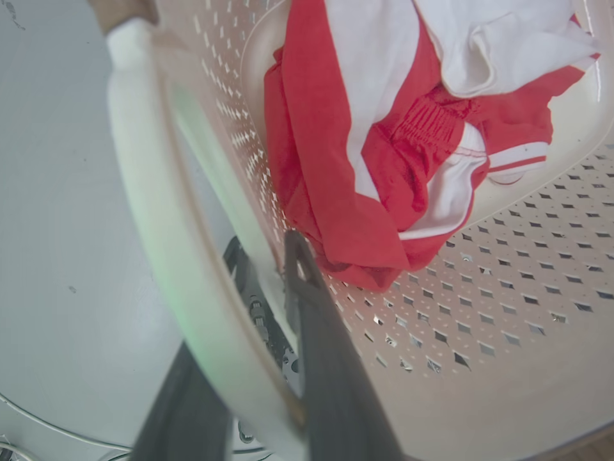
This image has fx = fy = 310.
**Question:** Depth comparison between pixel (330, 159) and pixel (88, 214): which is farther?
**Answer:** pixel (88, 214)

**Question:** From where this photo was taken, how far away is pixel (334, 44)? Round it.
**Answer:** 0.14 meters

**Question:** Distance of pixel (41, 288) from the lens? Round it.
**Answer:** 0.41 meters

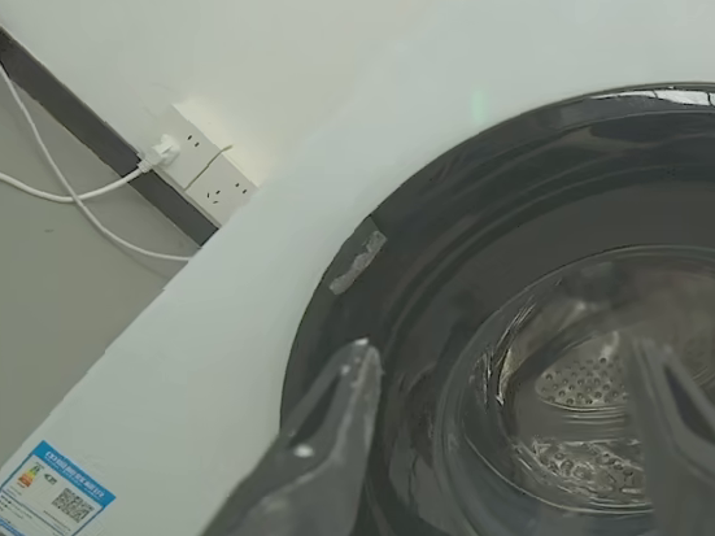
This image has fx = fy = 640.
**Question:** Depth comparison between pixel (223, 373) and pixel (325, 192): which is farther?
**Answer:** pixel (223, 373)

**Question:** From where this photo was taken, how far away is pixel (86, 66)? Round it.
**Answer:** 1.17 meters

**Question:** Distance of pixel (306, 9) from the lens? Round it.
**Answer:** 1.00 meters

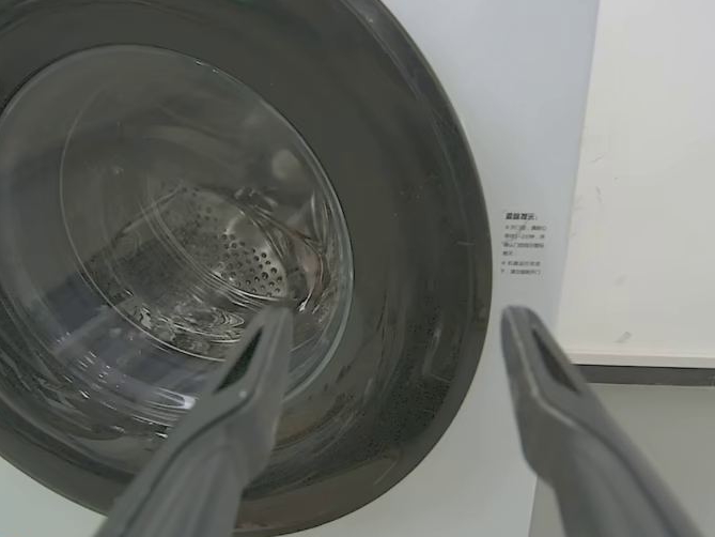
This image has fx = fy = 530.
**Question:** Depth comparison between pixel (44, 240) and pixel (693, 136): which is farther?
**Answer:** pixel (693, 136)

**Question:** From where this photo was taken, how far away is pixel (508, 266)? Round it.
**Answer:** 0.38 meters

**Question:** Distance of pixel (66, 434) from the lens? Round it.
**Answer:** 0.48 meters

